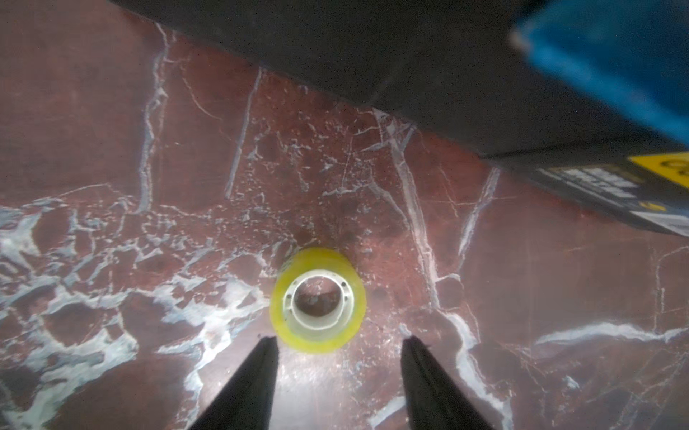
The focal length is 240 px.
From the viewpoint of this photo, the spot at pixel (275, 99) is 126 mm away.
The camera sees the spot at pixel (593, 305) at a depth of 168 mm.
The camera is separated from the spot at pixel (602, 366) by 175 mm.
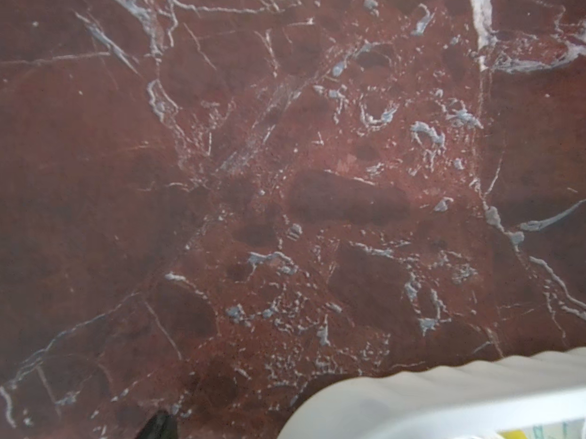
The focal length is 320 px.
From the viewpoint of this photo, the spot at pixel (328, 53) is 150 mm away.
The camera sees the spot at pixel (476, 237) at a depth of 149 mm.
The camera is separated from the spot at pixel (312, 232) by 135 mm.
